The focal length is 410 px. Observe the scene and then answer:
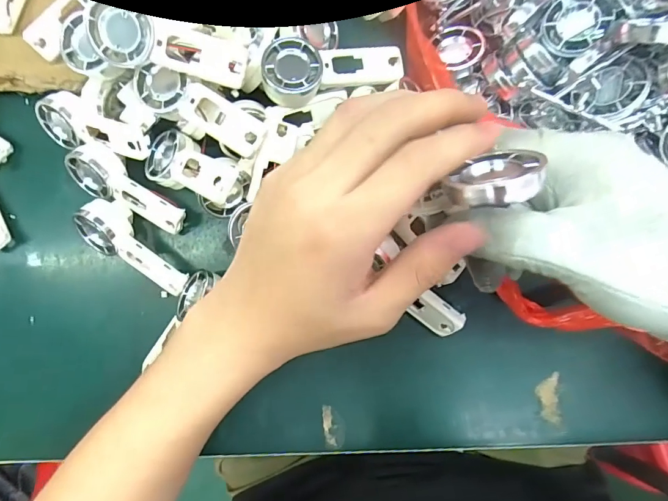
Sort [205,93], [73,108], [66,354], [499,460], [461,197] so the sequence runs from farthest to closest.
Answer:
[499,460]
[66,354]
[73,108]
[205,93]
[461,197]

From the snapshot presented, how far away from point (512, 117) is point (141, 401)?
0.28 meters

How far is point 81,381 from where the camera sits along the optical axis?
0.31 meters

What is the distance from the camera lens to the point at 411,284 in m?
0.17

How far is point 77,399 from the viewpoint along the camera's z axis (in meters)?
0.31

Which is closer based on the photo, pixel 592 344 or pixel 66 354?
pixel 592 344

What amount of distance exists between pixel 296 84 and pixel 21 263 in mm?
268

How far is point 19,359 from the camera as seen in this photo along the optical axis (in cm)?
31.8

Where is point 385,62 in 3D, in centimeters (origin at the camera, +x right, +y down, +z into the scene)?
(3.3, -12.3, 27.2)

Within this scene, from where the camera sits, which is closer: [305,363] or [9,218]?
[305,363]

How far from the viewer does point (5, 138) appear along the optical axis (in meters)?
0.32

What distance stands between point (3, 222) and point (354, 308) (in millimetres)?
315

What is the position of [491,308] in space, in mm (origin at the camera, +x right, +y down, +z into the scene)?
(104, 39, 282)

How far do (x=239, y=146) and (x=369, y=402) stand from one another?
0.20 m

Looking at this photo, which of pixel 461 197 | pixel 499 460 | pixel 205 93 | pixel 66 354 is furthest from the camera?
pixel 499 460

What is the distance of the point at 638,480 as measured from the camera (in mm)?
575

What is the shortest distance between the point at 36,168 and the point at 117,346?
0.16 meters

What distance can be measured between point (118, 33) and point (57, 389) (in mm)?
269

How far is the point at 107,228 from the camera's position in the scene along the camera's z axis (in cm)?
27.9

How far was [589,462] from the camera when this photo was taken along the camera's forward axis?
461 millimetres

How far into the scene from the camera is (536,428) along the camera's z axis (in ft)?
0.93

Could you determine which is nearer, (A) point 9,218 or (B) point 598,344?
(B) point 598,344

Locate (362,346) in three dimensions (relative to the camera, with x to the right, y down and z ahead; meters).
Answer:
(0.019, 0.068, 0.291)
